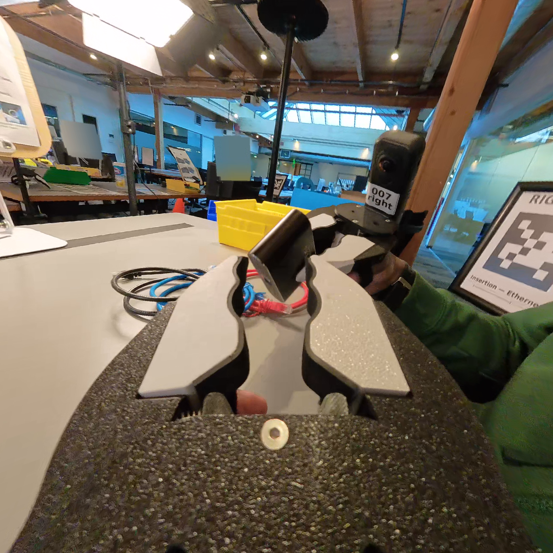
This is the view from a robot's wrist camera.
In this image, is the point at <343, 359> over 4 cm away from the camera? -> Yep
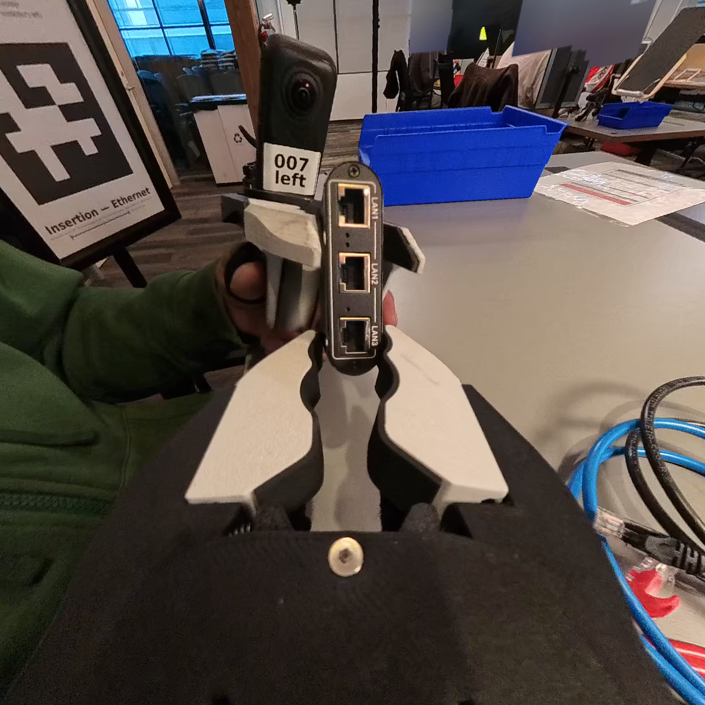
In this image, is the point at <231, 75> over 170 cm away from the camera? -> Yep
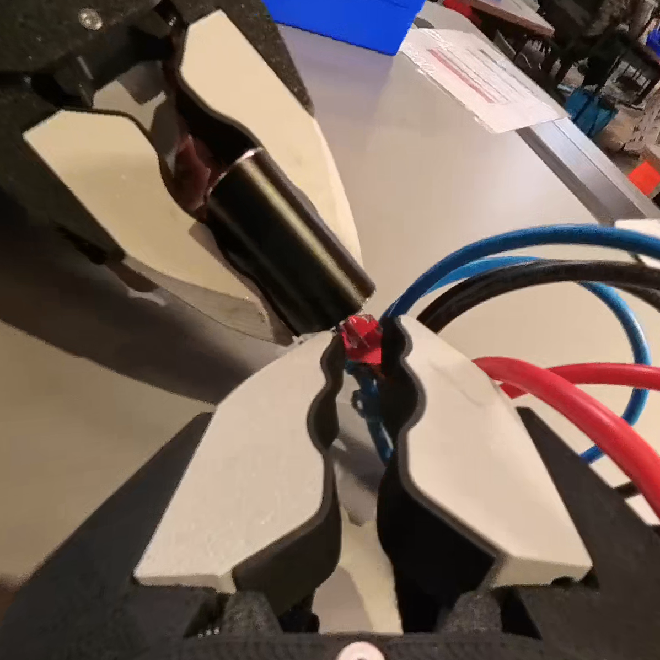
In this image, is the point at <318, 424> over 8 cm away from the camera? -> Yep
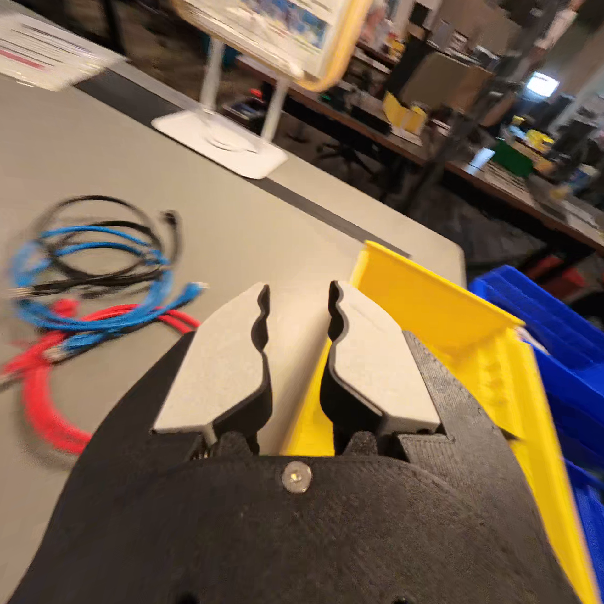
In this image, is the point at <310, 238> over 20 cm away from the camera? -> Yep
